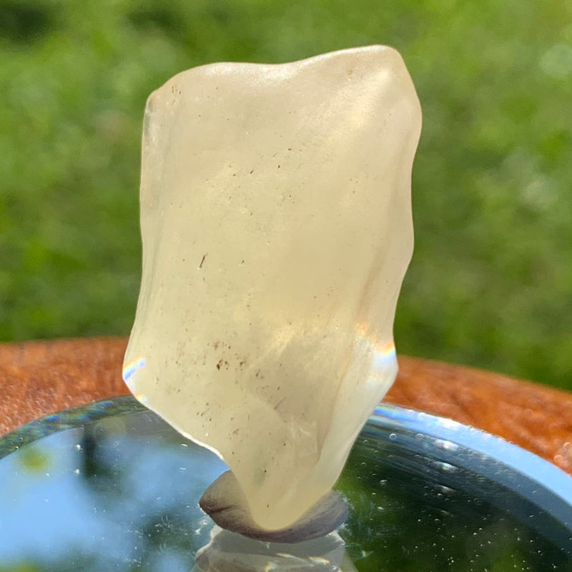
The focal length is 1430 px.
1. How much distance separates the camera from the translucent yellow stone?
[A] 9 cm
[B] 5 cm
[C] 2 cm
A
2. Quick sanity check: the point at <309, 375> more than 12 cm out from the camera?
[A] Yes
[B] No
B
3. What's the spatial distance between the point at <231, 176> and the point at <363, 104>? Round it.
1 cm
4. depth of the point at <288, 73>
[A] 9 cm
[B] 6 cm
A
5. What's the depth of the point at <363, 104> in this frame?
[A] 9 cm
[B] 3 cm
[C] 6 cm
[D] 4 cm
A
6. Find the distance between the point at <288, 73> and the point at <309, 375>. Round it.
2 cm
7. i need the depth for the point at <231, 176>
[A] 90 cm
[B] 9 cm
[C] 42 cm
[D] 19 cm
B
